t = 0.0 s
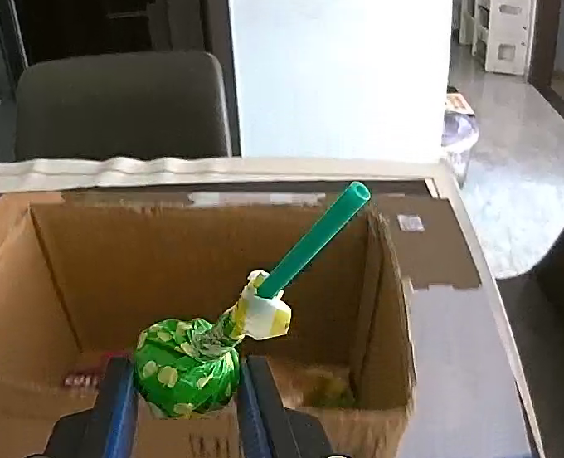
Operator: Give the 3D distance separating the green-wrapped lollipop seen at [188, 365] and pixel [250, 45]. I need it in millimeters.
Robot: 1313
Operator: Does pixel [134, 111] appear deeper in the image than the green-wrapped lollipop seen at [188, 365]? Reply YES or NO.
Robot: YES
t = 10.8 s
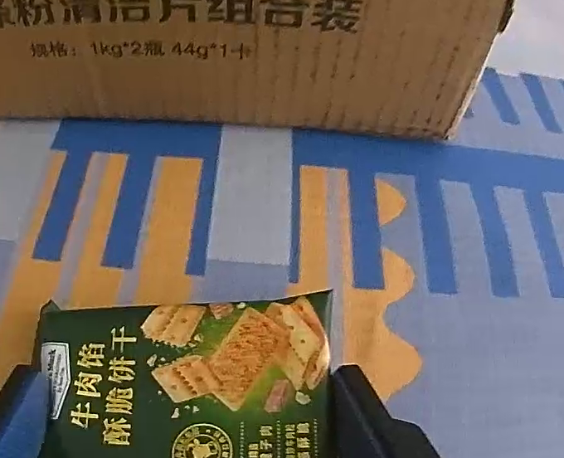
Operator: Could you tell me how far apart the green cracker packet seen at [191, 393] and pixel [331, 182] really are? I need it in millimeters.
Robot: 87
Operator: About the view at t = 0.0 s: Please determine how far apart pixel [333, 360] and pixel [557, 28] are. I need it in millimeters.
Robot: 3436
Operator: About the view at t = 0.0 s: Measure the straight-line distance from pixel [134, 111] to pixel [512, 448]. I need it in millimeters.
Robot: 682
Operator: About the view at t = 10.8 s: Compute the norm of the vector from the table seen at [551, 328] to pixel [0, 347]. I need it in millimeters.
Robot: 169
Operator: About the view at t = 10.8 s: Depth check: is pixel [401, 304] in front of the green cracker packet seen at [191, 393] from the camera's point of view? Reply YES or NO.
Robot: NO
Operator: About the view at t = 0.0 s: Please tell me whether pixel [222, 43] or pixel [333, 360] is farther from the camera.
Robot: pixel [222, 43]
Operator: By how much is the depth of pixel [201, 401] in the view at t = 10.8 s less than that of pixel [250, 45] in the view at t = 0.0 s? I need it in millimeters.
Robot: 1201
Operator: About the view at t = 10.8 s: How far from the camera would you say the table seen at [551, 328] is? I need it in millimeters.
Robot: 147
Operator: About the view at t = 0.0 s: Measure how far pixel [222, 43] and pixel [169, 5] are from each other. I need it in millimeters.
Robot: 318
